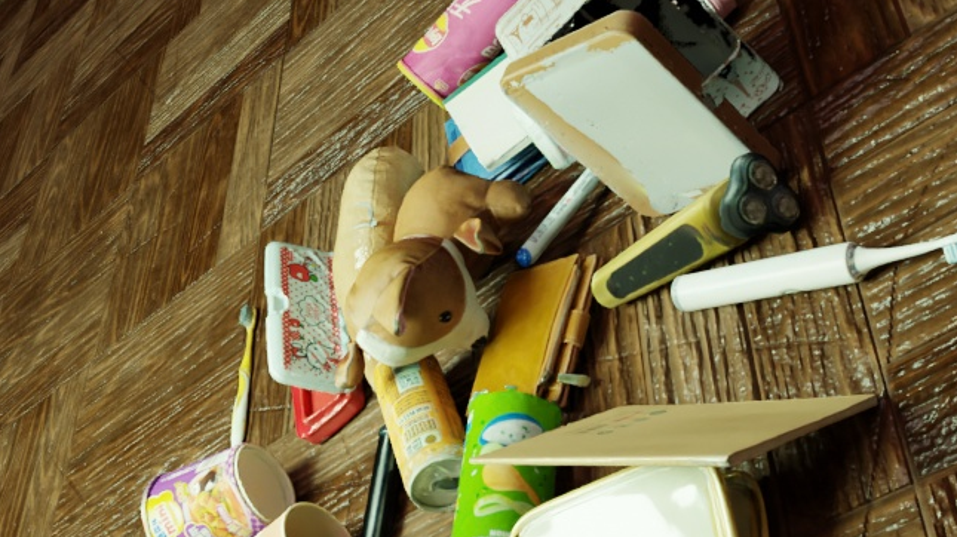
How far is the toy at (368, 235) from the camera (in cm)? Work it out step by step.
Edges: (409, 152), (338, 388)
True size: about 22.0 cm
Size in the image = sqrt((409 - 338)^2 + (388 - 152)^2) = 246 px
Focal length: about 1360 px
Distance = focal length * true size / size in the image = 1360 * 22.0 / 246 = 121.6 cm
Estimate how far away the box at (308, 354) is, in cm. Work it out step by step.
Edges: (273, 241), (324, 442)
True size: about 19.2 cm
Size in the image = sqrt((324 - 273)^2 + (442 - 241)^2) = 207 px
Distance = focal length * true size / size in the image = 1360 * 19.2 / 207 = 126.1 cm
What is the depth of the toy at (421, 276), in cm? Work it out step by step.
Edges: (423, 174), (346, 388)
True size: about 18.3 cm
Size in the image = sqrt((423 - 346)^2 + (388 - 174)^2) = 227 px
Distance = focal length * true size / size in the image = 1360 * 18.3 / 227 = 109.6 cm
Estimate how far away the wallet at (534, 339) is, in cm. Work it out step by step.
Edges: (577, 254), (536, 395)
True size: about 11.3 cm
Size in the image = sqrt((577 - 536)^2 + (395 - 254)^2) = 147 px
Distance = focal length * true size / size in the image = 1360 * 11.3 / 147 = 104.5 cm
